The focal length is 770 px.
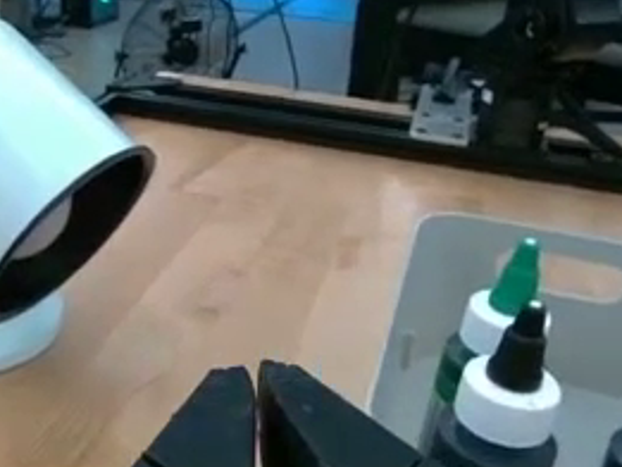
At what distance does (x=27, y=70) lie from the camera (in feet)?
1.083

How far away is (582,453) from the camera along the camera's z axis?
37.0 cm

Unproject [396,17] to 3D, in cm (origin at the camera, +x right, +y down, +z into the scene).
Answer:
(11.2, -29.7, 110.6)

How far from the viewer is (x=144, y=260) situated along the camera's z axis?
0.487 meters

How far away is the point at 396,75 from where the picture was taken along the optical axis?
3.655ft

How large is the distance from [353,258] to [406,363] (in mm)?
131

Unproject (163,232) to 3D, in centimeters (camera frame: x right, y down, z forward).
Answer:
(-10.4, -0.1, 53.0)

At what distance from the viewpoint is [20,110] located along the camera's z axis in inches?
12.38

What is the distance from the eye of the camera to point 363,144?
0.724 m

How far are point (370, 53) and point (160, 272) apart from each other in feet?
2.474

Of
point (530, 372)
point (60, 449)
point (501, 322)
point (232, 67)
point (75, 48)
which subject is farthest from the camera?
point (75, 48)

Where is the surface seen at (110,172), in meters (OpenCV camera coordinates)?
(-0.097, -0.029, 0.362)

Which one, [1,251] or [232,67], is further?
[232,67]

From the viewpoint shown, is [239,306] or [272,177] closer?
[239,306]

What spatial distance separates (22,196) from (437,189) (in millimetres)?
418

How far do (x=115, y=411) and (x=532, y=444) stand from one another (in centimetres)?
19.3

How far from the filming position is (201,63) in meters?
3.481

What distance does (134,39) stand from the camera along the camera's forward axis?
3.468 metres

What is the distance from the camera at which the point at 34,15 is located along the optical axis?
4.042 metres

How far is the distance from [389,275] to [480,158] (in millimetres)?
235

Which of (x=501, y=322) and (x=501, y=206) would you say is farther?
(x=501, y=206)

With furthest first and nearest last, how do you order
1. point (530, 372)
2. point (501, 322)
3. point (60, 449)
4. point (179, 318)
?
point (179, 318) > point (60, 449) > point (501, 322) > point (530, 372)

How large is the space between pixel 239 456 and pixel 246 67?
341.9 centimetres
